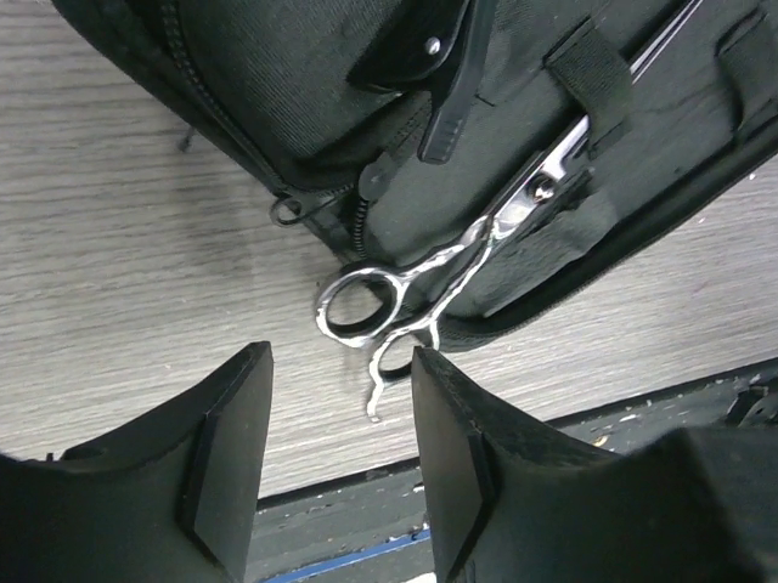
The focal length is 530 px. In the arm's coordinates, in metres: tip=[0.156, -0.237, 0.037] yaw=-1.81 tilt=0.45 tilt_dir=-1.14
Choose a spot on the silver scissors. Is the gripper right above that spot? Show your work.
Silver scissors: at (533, 185)
Going straight down, the gripper lands at: (311, 309)
Gap right in the image ≈ 0.068 m
Gap up in the image ≈ 0.037 m
Image right, in the arm's axes = (cos(yaw), sin(yaw)) = (cos(-1.81), sin(-1.81)) = (-0.237, -0.972)
Image up, in the arm's axes = (-sin(yaw), cos(yaw)) = (0.972, -0.237)
Move = gap right * image right + gap up * image up = 0.068 * (-0.237, -0.972) + 0.037 * (0.972, -0.237) = (0.020, -0.075) m
New position = tip + move = (0.156, -0.237) + (0.020, -0.075) = (0.176, -0.312) m
Distance to move = sqrt(0.020^2 + (-0.075)^2) = 0.078 m
Lined up (within 0.02 m)? 0.078 >= 0.02, so no
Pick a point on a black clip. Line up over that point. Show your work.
Black clip: at (426, 57)
Going straight down, the gripper lands at: (311, 309)
Gap right in the image ≈ 0.022 m
Gap up in the image ≈ 0.077 m
Image right, in the arm's axes = (cos(yaw), sin(yaw)) = (cos(-1.81), sin(-1.81)) = (-0.237, -0.972)
Image up, in the arm's axes = (-sin(yaw), cos(yaw)) = (0.972, -0.237)
Move = gap right * image right + gap up * image up = 0.022 * (-0.237, -0.972) + 0.077 * (0.972, -0.237) = (0.070, -0.040) m
New position = tip + move = (0.156, -0.237) + (0.070, -0.040) = (0.226, -0.277) m
Distance to move = sqrt(0.070^2 + (-0.040)^2) = 0.081 m
Lined up already (within 0.02 m)? 0.081 >= 0.02, so no
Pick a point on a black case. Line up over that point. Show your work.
Black case: at (243, 61)
Going straight down, the gripper lands at: (311, 309)
Gap right in the image ≈ -0.015 m
Gap up in the image ≈ 0.077 m
Image right, in the arm's axes = (cos(yaw), sin(yaw)) = (cos(-1.81), sin(-1.81)) = (-0.237, -0.972)
Image up, in the arm's axes = (-sin(yaw), cos(yaw)) = (0.972, -0.237)
Move = gap right * image right + gap up * image up = -0.015 * (-0.237, -0.972) + 0.077 * (0.972, -0.237) = (0.078, -0.004) m
New position = tip + move = (0.156, -0.237) + (0.078, -0.004) = (0.234, -0.241) m
Distance to move = sqrt(0.078^2 + (-0.004)^2) = 0.078 m
Lined up already (within 0.02 m)? 0.078 >= 0.02, so no
